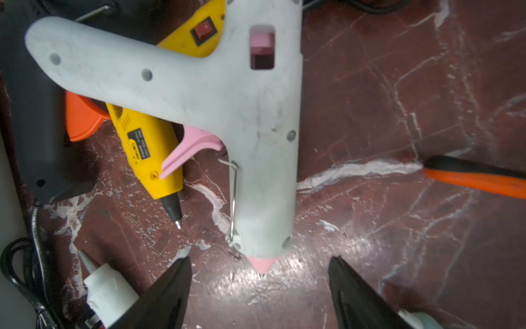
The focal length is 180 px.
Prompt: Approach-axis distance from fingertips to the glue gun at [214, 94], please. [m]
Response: 0.038 m

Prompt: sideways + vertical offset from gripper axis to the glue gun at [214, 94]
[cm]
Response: left by 2.4 cm and up by 7.4 cm

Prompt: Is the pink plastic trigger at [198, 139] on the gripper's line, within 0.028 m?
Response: no

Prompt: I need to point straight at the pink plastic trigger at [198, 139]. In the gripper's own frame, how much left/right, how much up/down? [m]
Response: left by 0.040 m and up by 0.047 m

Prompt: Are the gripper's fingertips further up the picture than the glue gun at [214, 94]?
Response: no

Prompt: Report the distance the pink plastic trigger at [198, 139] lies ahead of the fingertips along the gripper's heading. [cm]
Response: 4.9 cm

